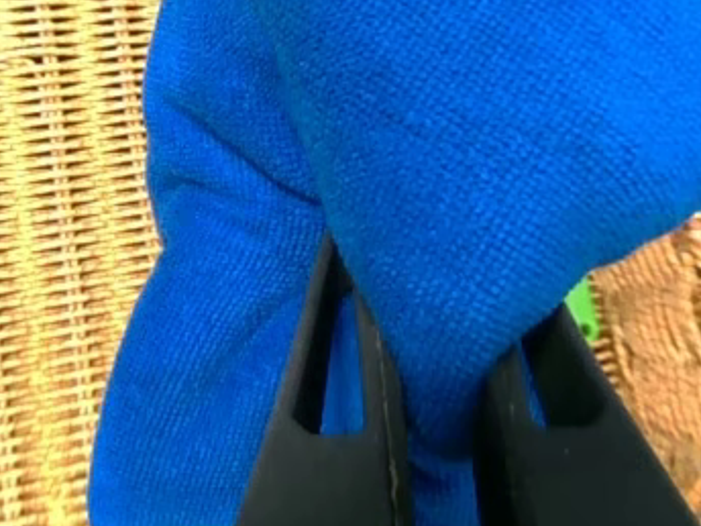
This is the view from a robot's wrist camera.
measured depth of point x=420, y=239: 91mm
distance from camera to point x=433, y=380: 93mm
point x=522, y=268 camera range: 87mm
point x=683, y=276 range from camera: 235mm
